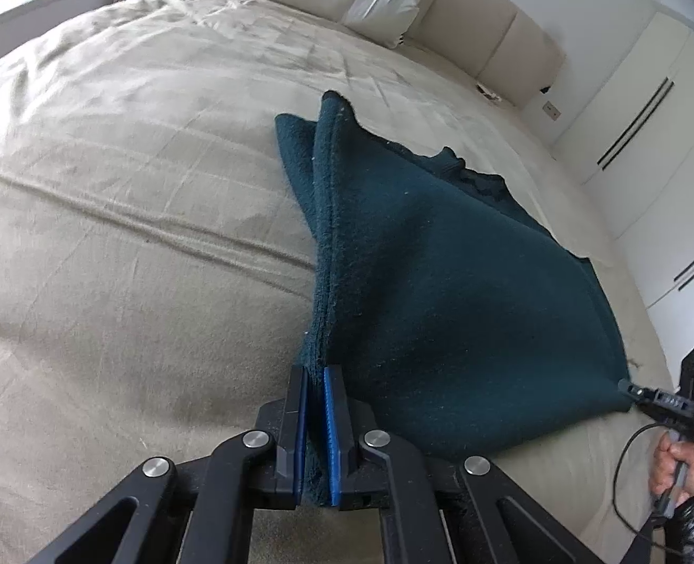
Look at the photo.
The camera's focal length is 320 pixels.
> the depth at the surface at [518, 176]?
53.7 cm.
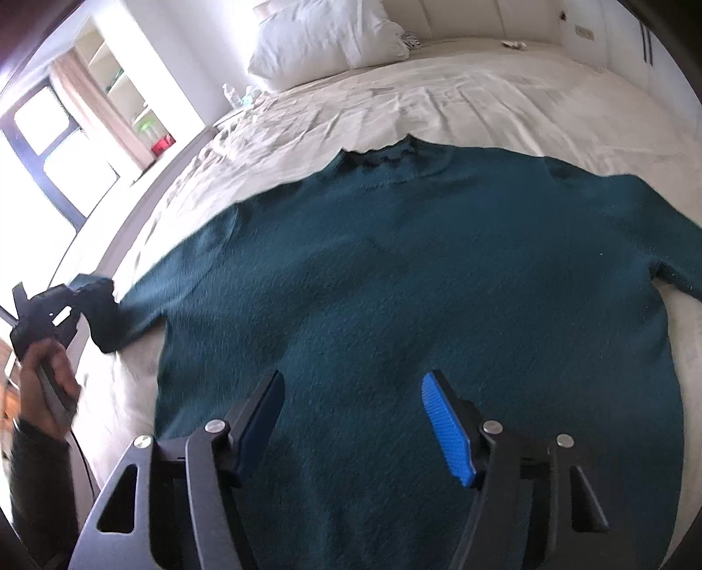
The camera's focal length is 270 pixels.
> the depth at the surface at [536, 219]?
18.1 cm.
